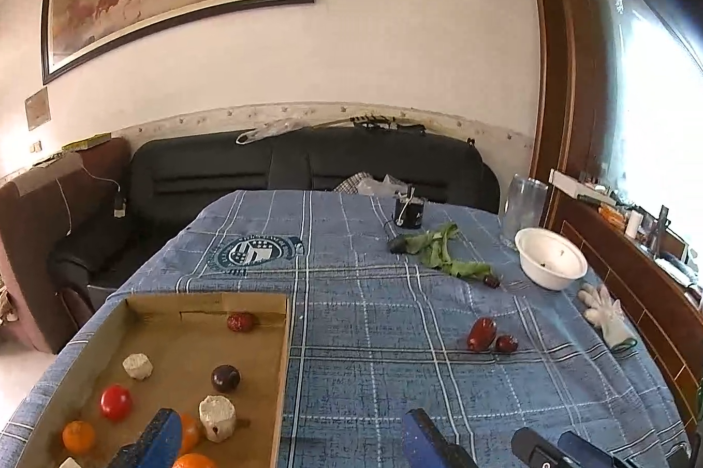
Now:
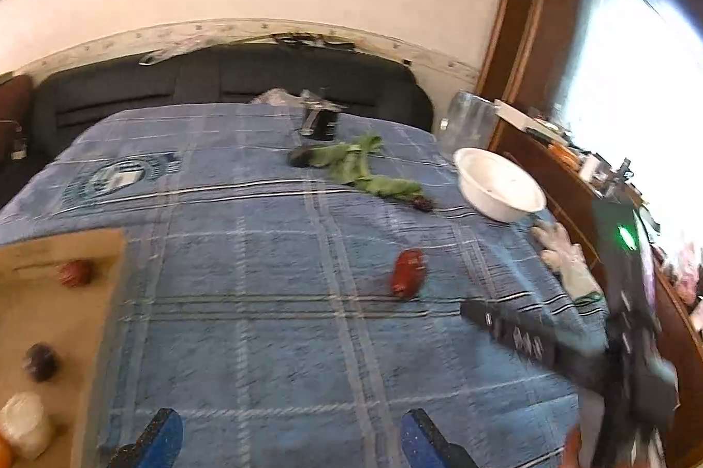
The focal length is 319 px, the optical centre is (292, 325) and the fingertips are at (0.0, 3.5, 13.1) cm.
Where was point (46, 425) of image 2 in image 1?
[234, 419]
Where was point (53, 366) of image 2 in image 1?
[236, 382]
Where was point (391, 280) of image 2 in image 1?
[469, 339]
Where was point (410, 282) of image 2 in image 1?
[483, 340]
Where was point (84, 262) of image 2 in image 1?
[249, 315]
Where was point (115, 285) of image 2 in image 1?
[287, 335]
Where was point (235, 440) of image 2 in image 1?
[371, 436]
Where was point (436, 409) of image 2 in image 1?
[500, 422]
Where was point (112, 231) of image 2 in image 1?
[276, 296]
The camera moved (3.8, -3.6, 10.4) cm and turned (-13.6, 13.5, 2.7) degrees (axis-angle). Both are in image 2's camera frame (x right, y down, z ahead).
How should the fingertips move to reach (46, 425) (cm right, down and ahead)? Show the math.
In image 1: (234, 419)
Lens distortion: too large to triangulate
Estimated depth ≈ 13.3 cm
Right of the camera ≈ -13.8 cm
Down from the camera ≈ 5.7 cm
From the fingertips = (right, down, depth) − fingertips = (-13.8, 5.7, 13.3) − (0.0, 3.5, 13.1) = (-13.8, 2.2, 0.2) cm
Would closing now pinch that exact spot? no
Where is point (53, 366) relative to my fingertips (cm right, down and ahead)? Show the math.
In image 1: (236, 382)
Lens distortion: too large to triangulate
Estimated depth ≈ 15.8 cm
Right of the camera ≈ -15.1 cm
Down from the camera ≈ 2.6 cm
From the fingertips = (right, down, depth) − fingertips = (-15.1, 2.6, 15.8) − (0.0, 3.5, 13.1) = (-15.1, -0.9, 2.7) cm
Would closing now pinch that exact spot? no
